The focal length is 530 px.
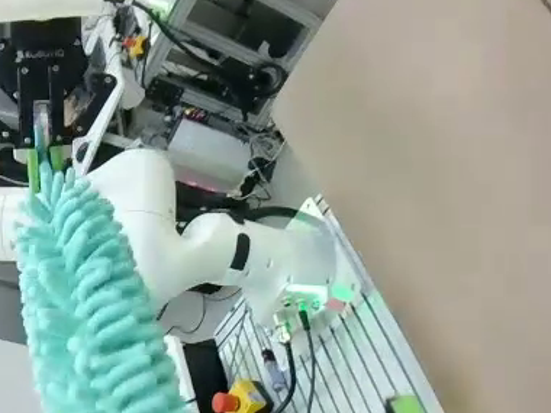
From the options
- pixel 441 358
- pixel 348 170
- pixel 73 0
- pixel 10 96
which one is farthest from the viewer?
pixel 348 170

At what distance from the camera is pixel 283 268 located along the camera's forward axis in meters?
0.84

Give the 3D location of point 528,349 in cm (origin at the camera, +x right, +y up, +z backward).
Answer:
(24.2, -12.9, -44.1)

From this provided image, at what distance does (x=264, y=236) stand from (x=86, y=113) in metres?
0.46

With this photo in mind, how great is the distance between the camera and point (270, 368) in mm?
948

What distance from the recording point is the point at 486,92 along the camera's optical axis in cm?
55.4

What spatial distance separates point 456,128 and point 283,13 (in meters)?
1.71

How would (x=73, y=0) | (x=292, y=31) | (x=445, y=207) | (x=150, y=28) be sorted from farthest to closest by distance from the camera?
1. (x=292, y=31)
2. (x=150, y=28)
3. (x=445, y=207)
4. (x=73, y=0)

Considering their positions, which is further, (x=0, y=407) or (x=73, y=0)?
(x=0, y=407)

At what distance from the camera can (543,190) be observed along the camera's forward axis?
0.47m

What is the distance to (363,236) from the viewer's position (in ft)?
2.19

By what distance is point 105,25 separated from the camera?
8.827ft

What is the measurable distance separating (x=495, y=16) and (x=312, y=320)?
1.875 feet

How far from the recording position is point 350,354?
0.82 meters

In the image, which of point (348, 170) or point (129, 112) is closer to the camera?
point (348, 170)

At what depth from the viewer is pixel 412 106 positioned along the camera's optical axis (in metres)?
0.65

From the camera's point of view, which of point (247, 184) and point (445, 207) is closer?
point (445, 207)

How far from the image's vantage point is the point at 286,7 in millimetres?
2083

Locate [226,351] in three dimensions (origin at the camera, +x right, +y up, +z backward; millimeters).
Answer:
(-105, -318, -1113)

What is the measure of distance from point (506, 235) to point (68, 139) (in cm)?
42.3

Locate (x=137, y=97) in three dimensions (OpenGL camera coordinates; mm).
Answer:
(-599, 487, -2210)

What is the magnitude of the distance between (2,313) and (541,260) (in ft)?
11.71

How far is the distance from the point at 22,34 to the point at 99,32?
8.605 ft
